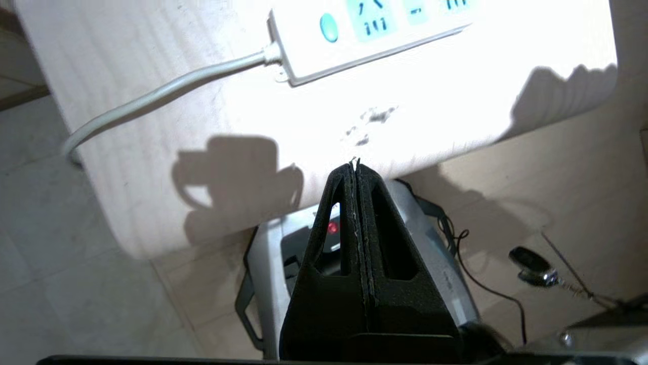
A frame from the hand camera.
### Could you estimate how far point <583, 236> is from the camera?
125.8cm or so.

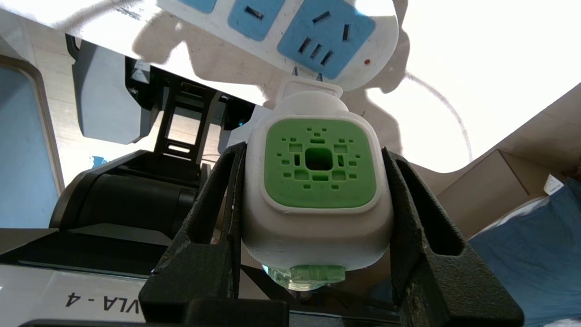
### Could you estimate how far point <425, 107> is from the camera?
20.4cm or so.

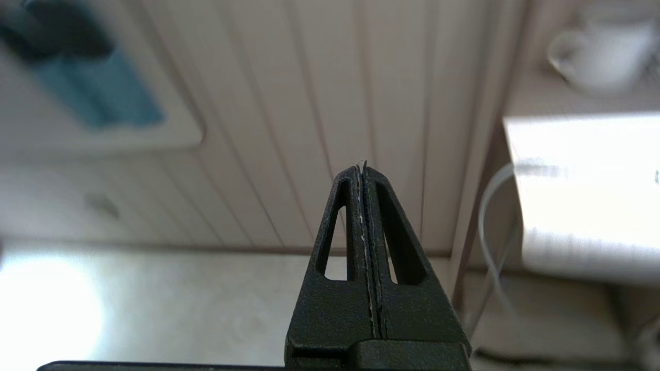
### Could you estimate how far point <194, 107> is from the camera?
76.8cm or so.

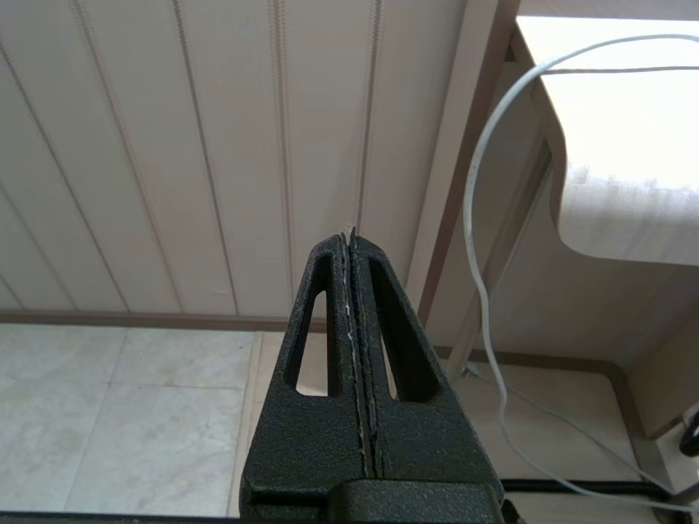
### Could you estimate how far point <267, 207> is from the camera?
78.1cm or so.

